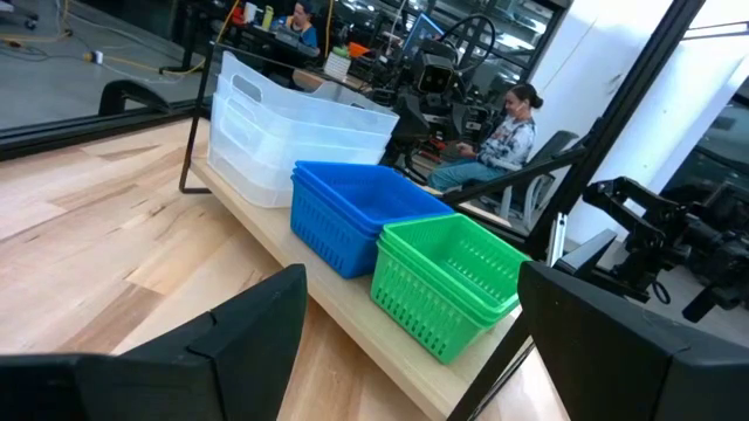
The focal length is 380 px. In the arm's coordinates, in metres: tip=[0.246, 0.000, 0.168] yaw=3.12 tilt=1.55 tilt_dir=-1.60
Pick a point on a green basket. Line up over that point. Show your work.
Green basket: at (457, 299)
Spot straight below the gripper: below the image
Gap right in the image ≈ 0.082 m
Gap up in the image ≈ 0.139 m
Image right, in the arm's axes = (cos(yaw), sin(yaw)) = (cos(3.12), sin(3.12)) = (-1.000, 0.022)
Image up, in the arm's axes = (-sin(yaw), cos(yaw)) = (-0.022, -1.000)
Move = gap right × image right + gap up × image up = 0.082 × (-1.000, 0.022) + 0.139 × (-0.022, -1.000) = (-0.085, -0.137) m
New position = tip + move = (0.246, 0.000) + (-0.085, -0.137) = (0.161, -0.137) m
Distance to move = √((-0.085)² + (-0.137)²) = 0.161 m
Lined up before moving (within 0.02 m)? 0.161 ≥ 0.02, so no
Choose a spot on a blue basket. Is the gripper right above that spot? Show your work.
Blue basket: at (342, 244)
Spot straight below the gripper: below the image
Gap right in the image ≈ -0.004 m
Gap up in the image ≈ 0.217 m
Image right, in the arm's axes = (cos(yaw), sin(yaw)) = (cos(3.12), sin(3.12)) = (-1.000, 0.022)
Image up, in the arm's axes = (-sin(yaw), cos(yaw)) = (-0.022, -1.000)
Move = gap right × image right + gap up × image up = -0.004 × (-1.000, 0.022) + 0.217 × (-0.022, -1.000) = (-0.001, -0.217) m
New position = tip + move = (0.246, 0.000) + (-0.001, -0.217) = (0.245, -0.217) m
Distance to move = √((-0.001)² + (-0.217)²) = 0.217 m
Lined up (within 0.02 m)? 0.217 ≥ 0.02, so no
